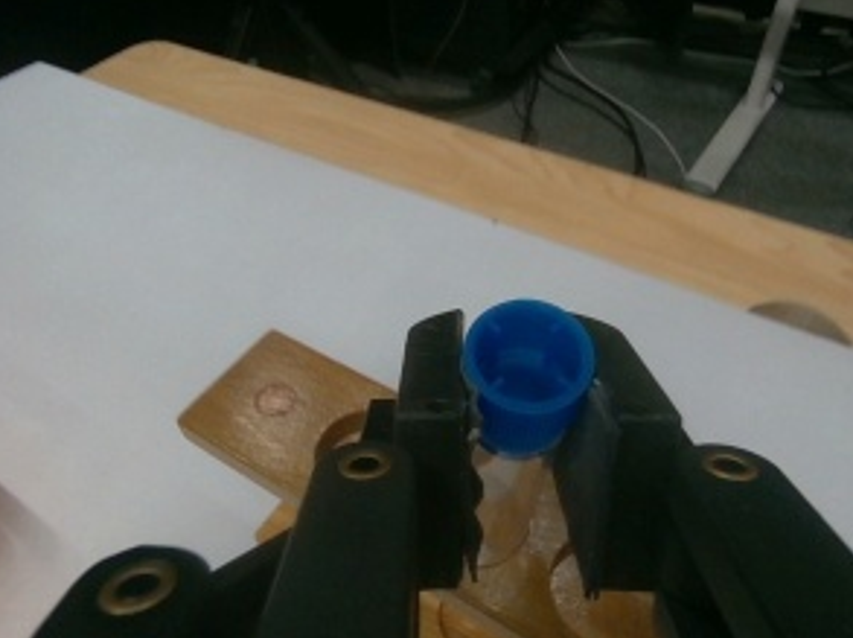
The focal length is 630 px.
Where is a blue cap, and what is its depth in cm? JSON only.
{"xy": [528, 359], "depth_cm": 8.8}
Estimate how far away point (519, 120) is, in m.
1.557
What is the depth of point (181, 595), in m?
0.055
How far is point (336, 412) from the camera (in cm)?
15.2
